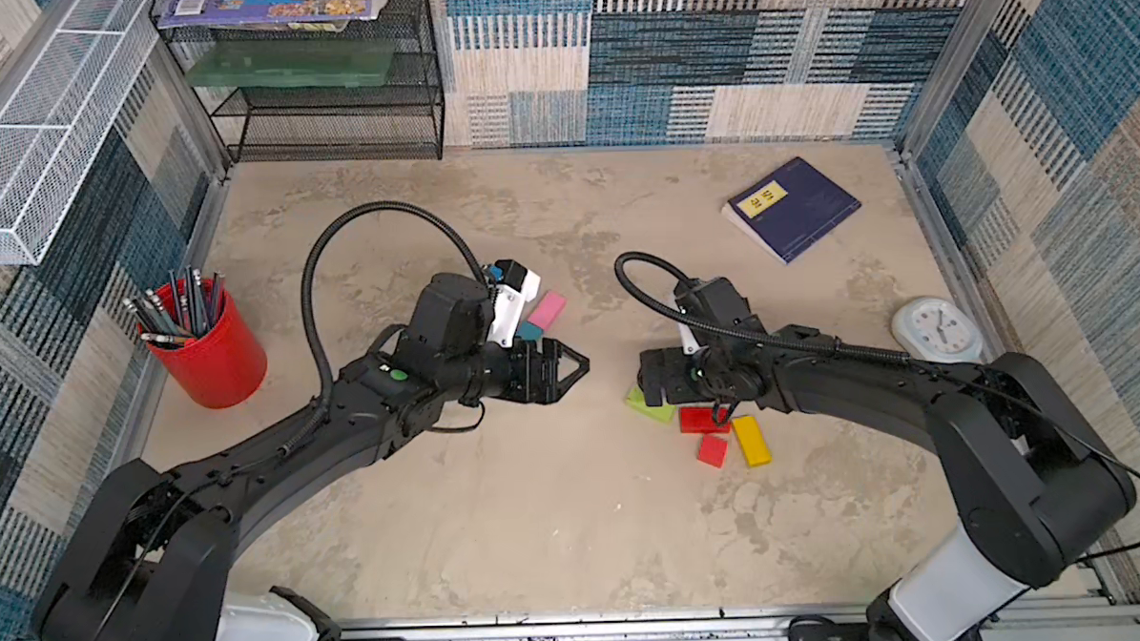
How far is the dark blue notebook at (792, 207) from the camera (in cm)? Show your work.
Edges: (766, 174), (819, 240)
Actual size ~ 13.2 cm
Size in pixels = sqrt((819 - 766)**2 + (240 - 174)**2) = 85 px
Focal length ~ 720 px
Distance = focal length * actual size / size in pixels = 720 * 13.2 / 85 = 111.8 cm
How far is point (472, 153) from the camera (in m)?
1.256
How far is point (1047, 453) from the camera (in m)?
0.498
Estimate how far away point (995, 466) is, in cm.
46.9
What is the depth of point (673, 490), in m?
0.878
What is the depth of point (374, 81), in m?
0.958
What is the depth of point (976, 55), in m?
1.095
